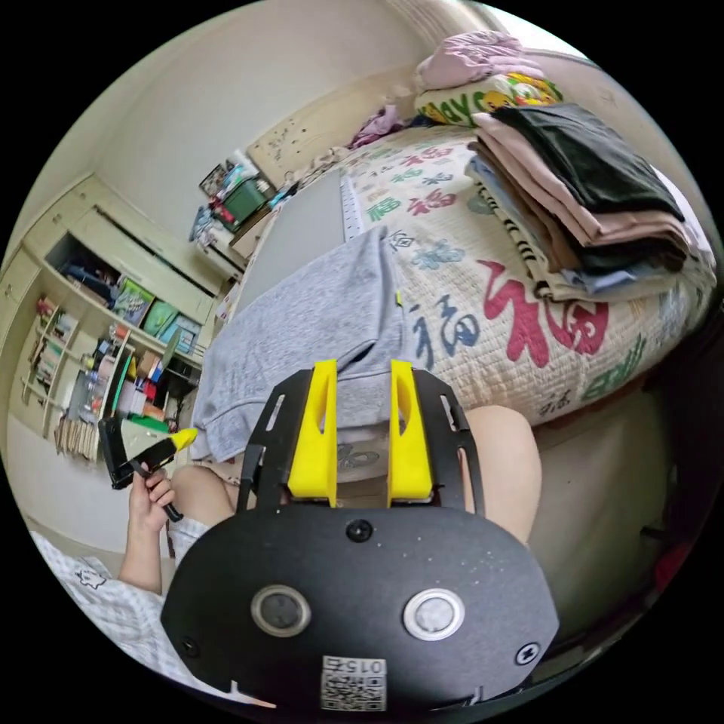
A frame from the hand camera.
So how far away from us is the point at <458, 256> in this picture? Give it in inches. Approximately 13.2 in
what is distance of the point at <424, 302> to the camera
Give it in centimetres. Approximately 33.5 cm
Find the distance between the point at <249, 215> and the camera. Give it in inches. Approximately 67.7 in
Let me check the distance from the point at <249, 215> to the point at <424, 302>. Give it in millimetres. Approximately 2440 mm
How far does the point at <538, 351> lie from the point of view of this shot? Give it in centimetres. Approximately 23.5 cm
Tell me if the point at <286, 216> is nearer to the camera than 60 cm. No
